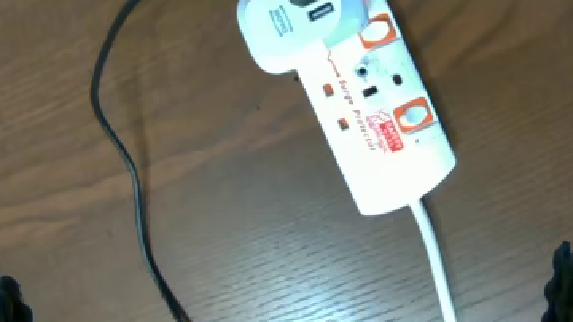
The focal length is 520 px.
* **camera depth of the spot at pixel (494, 209) (metres):** 0.331
* **the spot at pixel (94, 93) camera depth (metres):** 0.365
* **the spot at pixel (535, 99) distance from viewpoint (metres):** 0.316
* **line length the spot at pixel (494, 209) to the spot at pixel (123, 50) (metres):** 0.271
* **spatial distance the spot at pixel (535, 99) to the spot at pixel (116, 252) (metres):** 0.305
* **camera-to-spot at pixel (123, 50) distance (metres):** 0.358
* **spatial distance the spot at pixel (94, 93) to the spot at pixel (182, 211) (metres):** 0.105
* **lens-to-spot at pixel (96, 270) distance (metres):** 0.390
